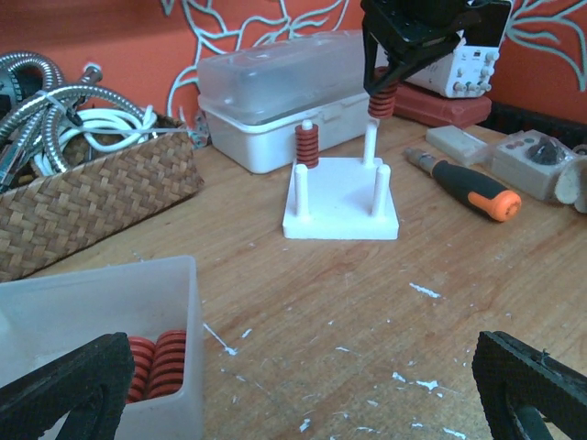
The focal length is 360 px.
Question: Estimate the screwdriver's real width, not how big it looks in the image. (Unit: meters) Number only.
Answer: 0.034

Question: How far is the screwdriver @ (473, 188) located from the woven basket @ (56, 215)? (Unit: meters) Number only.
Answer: 0.428

